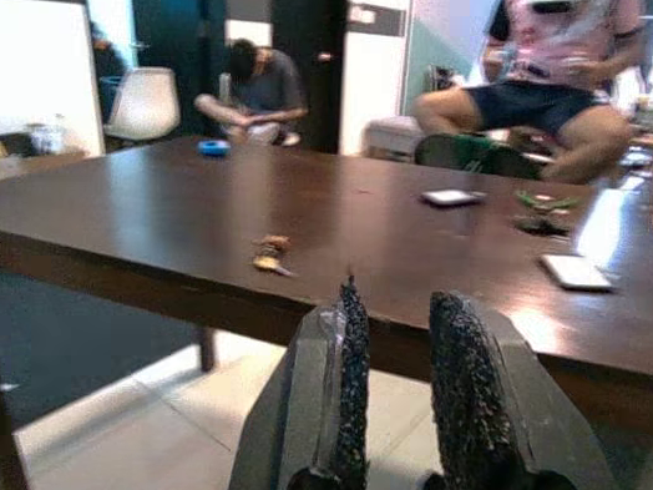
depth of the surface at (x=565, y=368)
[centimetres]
39.0

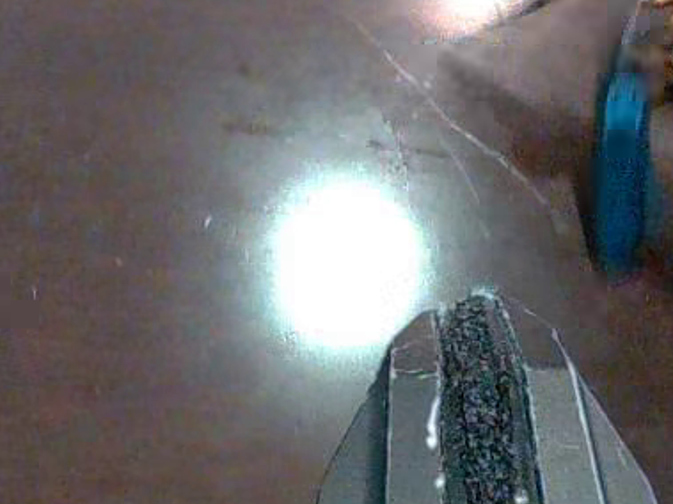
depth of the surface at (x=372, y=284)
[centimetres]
15.0

